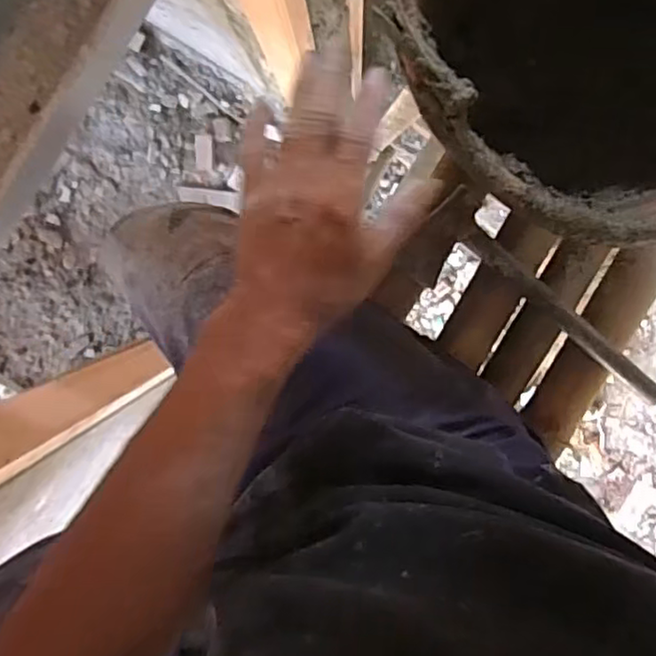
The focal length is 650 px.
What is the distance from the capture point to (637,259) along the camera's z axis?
57.8 cm

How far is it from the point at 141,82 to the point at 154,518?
7.039 ft

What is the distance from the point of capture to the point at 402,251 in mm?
578

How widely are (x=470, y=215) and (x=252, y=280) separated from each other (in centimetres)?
27.2

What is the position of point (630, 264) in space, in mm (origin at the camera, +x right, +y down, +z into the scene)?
(290, -61, 582)

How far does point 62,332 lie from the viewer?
2380 millimetres

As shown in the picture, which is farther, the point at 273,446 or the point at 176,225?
the point at 176,225

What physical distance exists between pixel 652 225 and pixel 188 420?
0.303 m

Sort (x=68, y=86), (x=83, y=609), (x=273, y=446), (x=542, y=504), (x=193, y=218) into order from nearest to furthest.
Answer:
1. (x=83, y=609)
2. (x=542, y=504)
3. (x=68, y=86)
4. (x=273, y=446)
5. (x=193, y=218)

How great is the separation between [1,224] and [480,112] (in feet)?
1.212

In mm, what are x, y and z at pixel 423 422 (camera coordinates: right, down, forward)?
(71, 66, 462)

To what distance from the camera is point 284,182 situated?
13.51 inches

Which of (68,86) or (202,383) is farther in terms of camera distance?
(68,86)

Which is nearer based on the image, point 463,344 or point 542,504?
point 542,504

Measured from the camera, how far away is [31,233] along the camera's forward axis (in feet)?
7.538

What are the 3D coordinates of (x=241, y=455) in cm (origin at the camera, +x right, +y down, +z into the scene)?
(-4.1, 6.3, 33.9)

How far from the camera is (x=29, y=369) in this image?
7.822ft

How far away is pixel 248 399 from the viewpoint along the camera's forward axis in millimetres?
341

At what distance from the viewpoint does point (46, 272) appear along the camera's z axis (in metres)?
2.337

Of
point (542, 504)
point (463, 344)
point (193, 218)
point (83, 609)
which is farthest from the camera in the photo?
point (463, 344)

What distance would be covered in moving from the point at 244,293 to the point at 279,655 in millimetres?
185

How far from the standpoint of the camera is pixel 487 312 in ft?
1.960

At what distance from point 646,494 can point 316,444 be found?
7.515 ft
